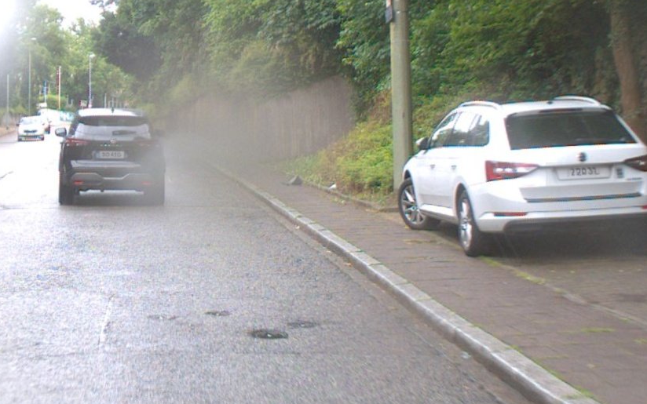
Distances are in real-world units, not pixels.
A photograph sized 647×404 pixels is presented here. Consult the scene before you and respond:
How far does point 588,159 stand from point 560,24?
693cm

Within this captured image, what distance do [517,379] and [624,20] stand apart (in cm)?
920

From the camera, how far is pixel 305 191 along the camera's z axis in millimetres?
23877

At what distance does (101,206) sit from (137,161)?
3.07ft

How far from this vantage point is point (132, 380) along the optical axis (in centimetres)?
748

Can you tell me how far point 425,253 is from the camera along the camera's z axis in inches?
524

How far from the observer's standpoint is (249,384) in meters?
7.61

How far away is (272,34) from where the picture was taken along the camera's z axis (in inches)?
1333

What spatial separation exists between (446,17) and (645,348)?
56.7 feet

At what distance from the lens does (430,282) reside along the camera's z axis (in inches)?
447

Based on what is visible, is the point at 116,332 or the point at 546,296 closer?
the point at 116,332

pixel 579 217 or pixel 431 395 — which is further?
pixel 579 217

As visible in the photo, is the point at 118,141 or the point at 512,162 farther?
the point at 118,141

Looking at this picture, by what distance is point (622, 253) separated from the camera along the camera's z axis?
12.8m

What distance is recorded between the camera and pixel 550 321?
9.16 metres

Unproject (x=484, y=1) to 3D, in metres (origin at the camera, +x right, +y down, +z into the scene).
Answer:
(2.70, -3.23, 21.73)

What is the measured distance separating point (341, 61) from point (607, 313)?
83.9 ft

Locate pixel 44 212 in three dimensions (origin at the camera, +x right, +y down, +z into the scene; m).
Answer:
(-4.40, 0.17, 19.78)

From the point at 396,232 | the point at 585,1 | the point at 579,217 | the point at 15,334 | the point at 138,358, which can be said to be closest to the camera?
the point at 138,358

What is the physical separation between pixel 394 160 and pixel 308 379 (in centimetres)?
1394

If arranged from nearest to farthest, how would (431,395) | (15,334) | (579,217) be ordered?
(431,395)
(15,334)
(579,217)

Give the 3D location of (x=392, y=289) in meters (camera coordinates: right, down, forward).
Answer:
(0.61, 0.75, 11.69)

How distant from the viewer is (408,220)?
16.8 m
